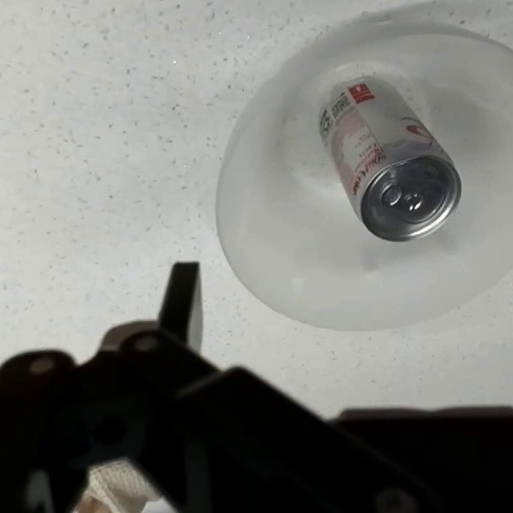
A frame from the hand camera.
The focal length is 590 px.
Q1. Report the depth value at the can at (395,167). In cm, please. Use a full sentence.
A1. The can at (395,167) appears at a camera distance of 29.4 cm.

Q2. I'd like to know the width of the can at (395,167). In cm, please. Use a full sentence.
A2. The estimated width of the can at (395,167) is 5.3 cm.

